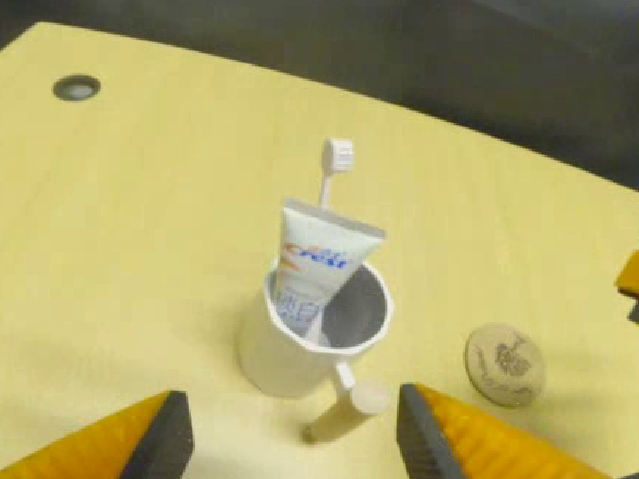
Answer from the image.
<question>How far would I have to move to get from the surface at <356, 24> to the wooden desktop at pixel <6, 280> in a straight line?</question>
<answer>62.6cm</answer>
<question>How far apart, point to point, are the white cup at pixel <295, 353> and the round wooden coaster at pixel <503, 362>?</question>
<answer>25.1cm</answer>
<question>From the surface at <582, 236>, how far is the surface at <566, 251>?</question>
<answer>6.6cm</answer>
